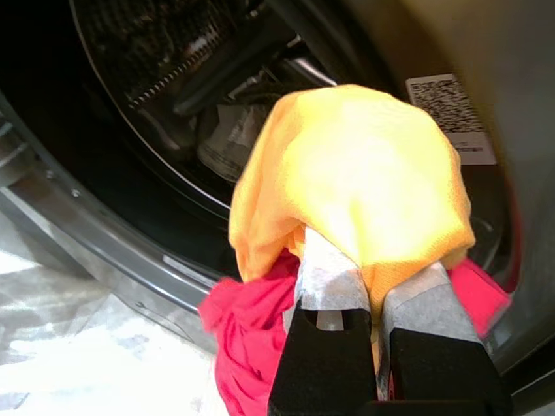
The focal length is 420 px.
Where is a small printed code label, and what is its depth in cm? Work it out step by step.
Pixel: (435, 91)
Endpoints: (426, 76), (477, 164)
Span in the image = sqrt((477 - 426)**2 + (164 - 76)**2) = 102 px
Actual span ~ 5.3 cm
Distance = focal length * actual span / span in the image = 420 * 5.3 / 102 = 21.8 cm
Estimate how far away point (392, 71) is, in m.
0.213
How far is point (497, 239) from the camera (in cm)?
24.8
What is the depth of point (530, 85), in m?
0.169
